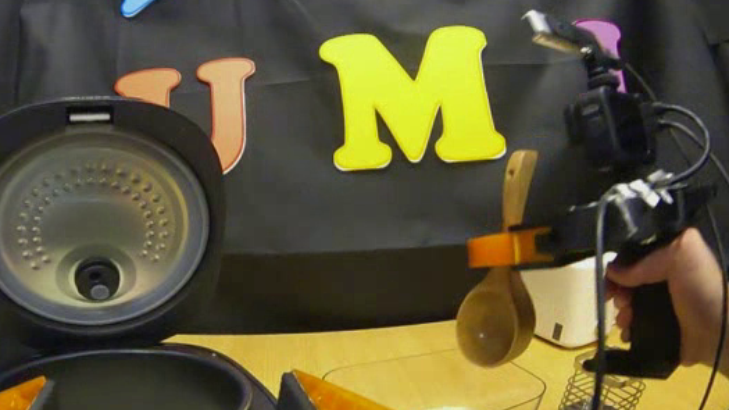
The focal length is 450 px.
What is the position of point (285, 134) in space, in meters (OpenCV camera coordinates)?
(-0.143, -0.149, 0.800)

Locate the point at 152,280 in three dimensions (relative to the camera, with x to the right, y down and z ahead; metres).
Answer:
(-0.174, 0.074, 0.332)

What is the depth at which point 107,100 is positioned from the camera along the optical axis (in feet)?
0.796

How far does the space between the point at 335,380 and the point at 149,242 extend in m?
0.408

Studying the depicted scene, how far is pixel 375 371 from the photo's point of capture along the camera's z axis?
63.6 centimetres

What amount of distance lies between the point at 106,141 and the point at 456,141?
63.0cm

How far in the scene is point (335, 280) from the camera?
80.7 centimetres

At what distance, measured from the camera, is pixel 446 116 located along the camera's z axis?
779 millimetres

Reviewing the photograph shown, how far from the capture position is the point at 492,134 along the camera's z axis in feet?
2.548

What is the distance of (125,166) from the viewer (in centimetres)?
28.2

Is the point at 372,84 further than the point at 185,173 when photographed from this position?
Yes

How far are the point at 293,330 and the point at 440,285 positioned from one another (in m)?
0.298

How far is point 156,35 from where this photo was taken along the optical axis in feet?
2.649

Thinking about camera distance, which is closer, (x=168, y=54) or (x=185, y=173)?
(x=185, y=173)

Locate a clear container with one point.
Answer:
[440, 395]

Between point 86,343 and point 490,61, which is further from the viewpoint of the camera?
point 490,61

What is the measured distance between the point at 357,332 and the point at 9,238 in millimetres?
665

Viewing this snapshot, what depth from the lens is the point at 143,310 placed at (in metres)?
0.332
